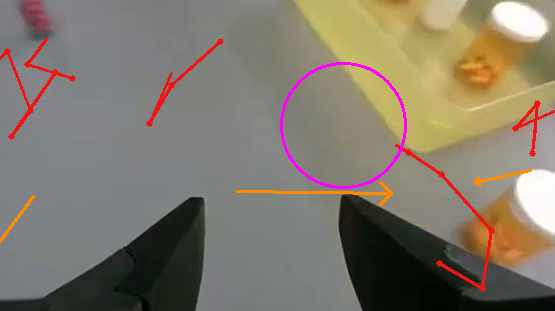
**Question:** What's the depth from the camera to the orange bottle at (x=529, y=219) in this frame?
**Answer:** Around 9.4 inches.

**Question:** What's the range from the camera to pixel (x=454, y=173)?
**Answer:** The camera is 12.9 inches from pixel (x=454, y=173).

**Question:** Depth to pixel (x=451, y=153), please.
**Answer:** Somewhere near 13.3 inches.

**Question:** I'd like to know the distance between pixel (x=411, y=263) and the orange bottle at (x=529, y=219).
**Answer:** My estimate is 7.9 inches.

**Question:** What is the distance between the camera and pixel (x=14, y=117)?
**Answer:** The camera is 11.0 inches from pixel (x=14, y=117).

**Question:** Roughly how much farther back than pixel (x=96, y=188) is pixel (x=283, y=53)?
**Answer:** 4.2 inches.

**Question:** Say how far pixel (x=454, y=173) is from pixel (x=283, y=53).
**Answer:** 7.1 inches or so.

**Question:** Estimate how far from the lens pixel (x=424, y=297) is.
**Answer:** The camera is 2.9 inches from pixel (x=424, y=297).

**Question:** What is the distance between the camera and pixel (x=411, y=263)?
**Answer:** It's roughly 3.0 inches from the lens.

